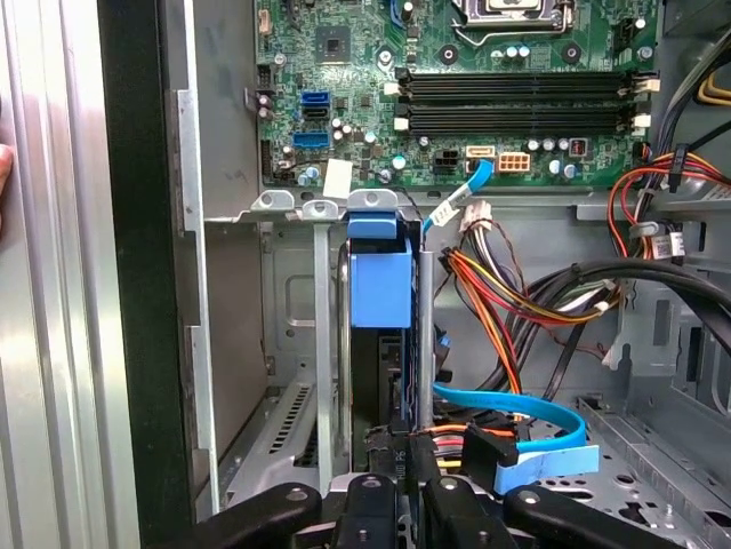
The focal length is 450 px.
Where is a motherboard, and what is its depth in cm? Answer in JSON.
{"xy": [407, 90], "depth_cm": 27.3}
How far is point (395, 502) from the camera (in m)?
0.11
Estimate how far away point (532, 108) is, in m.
0.28
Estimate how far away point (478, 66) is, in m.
0.28
